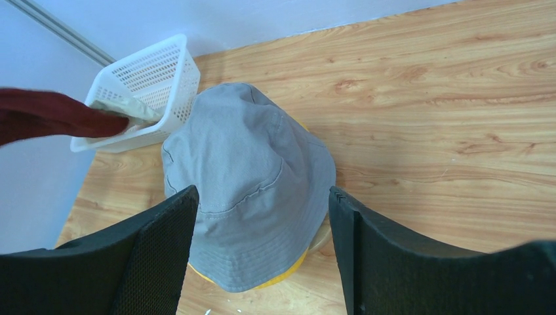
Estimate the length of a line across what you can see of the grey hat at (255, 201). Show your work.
True span ≈ 20.2 cm
Edge pixels: (169, 136), (310, 242)
Apparent span = √((310 − 169)² + (242 − 136)²) = 176 px
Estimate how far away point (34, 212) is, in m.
0.739
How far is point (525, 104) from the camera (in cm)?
37.8
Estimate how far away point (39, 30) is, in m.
0.750
